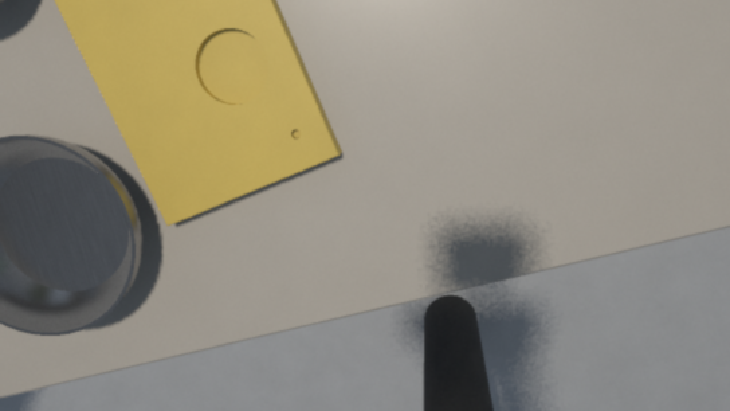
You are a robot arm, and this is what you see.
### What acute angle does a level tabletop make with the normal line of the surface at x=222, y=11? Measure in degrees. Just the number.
90

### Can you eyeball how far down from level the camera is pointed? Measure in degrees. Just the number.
75

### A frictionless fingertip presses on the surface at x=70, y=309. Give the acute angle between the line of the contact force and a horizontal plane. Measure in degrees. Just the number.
37

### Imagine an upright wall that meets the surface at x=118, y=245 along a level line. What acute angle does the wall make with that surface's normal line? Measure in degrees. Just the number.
0

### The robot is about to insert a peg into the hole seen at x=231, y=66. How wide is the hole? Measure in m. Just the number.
0.04

